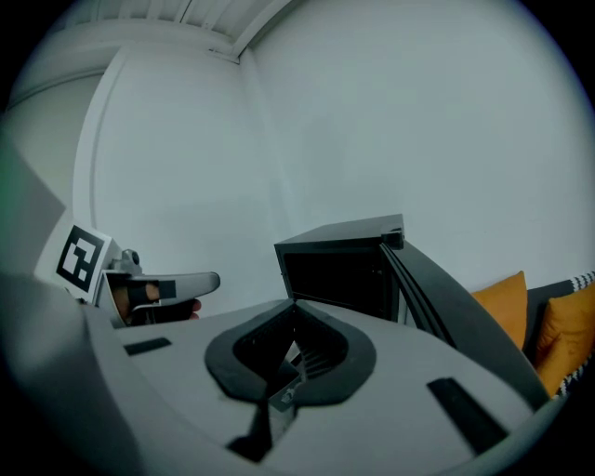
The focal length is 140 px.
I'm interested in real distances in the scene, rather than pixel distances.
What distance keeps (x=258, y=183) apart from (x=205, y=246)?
0.501 m

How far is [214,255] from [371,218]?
765 mm

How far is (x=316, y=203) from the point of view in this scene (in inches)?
28.32

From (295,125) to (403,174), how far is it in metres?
0.611

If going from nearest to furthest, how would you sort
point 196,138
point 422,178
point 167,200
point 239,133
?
point 422,178 < point 167,200 < point 196,138 < point 239,133

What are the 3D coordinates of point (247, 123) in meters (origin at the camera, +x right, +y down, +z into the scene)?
(-0.347, -0.779, 0.821)

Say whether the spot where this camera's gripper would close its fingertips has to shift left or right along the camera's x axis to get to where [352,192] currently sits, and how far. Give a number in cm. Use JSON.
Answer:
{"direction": "right", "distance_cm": 26.1}

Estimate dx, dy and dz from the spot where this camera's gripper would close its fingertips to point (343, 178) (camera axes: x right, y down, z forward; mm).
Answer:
(223, -304, 497)

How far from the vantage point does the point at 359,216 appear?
603 millimetres

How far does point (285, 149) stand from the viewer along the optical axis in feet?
2.464

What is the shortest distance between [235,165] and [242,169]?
4.6cm

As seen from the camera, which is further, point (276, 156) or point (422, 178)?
point (276, 156)

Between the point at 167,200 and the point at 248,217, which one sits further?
the point at 248,217

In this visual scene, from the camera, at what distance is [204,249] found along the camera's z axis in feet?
1.995

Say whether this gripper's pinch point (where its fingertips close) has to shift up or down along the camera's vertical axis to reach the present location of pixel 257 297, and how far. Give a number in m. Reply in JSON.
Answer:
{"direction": "down", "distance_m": 0.333}

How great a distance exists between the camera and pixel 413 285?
0.109 meters

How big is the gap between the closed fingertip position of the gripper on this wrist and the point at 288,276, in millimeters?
386

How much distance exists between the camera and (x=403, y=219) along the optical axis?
48.8 cm

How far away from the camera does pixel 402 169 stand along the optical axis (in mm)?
442

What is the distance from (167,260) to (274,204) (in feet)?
2.127

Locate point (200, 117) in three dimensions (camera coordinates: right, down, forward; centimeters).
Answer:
(-56.3, -67.3, 58.4)

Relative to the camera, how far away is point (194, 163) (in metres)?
0.584

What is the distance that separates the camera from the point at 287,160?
2.499 feet

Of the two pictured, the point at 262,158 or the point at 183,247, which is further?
the point at 262,158

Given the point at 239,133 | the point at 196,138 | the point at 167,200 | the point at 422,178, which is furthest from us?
the point at 239,133

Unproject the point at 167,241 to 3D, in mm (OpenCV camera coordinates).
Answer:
(-564, 39, 486)

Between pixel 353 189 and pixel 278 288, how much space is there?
744 mm
